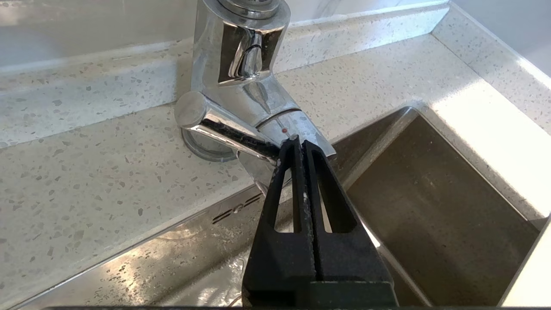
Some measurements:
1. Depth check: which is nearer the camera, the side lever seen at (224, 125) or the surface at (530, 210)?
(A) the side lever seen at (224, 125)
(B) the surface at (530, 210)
(A) the side lever seen at (224, 125)
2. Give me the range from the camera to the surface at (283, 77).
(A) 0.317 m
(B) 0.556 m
(A) 0.317 m
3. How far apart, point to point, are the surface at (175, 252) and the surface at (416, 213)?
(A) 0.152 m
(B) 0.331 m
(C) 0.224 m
(B) 0.331 m
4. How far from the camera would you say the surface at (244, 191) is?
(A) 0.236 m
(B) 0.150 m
(A) 0.236 m
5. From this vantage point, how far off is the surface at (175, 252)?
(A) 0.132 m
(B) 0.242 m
(B) 0.242 m
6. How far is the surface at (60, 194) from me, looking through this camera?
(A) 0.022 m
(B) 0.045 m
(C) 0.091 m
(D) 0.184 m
(D) 0.184 m
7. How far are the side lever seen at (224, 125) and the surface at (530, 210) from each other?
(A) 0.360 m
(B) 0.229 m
(A) 0.360 m
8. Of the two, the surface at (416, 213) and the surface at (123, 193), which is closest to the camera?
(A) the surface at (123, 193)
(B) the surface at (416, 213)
(A) the surface at (123, 193)
